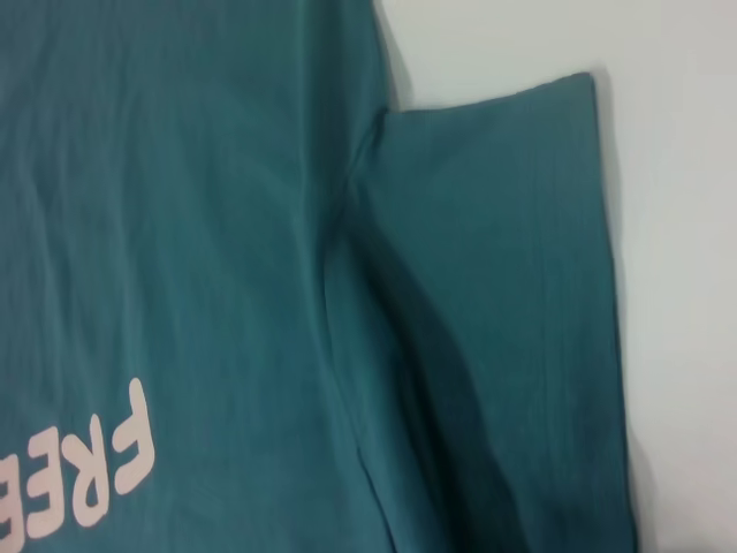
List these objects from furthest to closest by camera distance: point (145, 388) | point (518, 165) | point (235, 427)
point (145, 388) → point (235, 427) → point (518, 165)

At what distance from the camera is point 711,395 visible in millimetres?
185

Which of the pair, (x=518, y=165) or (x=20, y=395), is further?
(x=20, y=395)

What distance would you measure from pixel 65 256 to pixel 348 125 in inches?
8.17

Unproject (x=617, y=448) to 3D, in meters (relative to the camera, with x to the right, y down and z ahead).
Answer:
(0.068, 0.048, 0.197)

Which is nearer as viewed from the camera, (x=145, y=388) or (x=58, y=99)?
(x=145, y=388)

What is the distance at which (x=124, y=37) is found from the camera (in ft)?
1.315

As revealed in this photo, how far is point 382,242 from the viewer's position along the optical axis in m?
0.256

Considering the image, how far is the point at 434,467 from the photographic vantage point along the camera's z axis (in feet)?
0.731

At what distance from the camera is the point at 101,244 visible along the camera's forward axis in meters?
0.375

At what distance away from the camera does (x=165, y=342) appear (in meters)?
0.325

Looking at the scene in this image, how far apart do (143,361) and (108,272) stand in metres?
0.061

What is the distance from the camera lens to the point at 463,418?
0.224m

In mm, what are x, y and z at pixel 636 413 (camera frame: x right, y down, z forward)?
(72, 37, 195)

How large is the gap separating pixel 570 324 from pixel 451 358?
0.041 meters

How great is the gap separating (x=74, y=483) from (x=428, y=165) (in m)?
0.241

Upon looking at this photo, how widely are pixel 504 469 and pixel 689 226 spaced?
3.50 inches

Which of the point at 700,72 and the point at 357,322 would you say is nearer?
the point at 700,72

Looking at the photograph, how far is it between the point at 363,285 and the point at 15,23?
0.396m

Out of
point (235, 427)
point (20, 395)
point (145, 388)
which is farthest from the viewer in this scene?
point (20, 395)

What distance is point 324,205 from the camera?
0.274 metres

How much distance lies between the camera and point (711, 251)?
0.191m

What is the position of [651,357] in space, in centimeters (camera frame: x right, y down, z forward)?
(7.7, 2.2, 19.5)
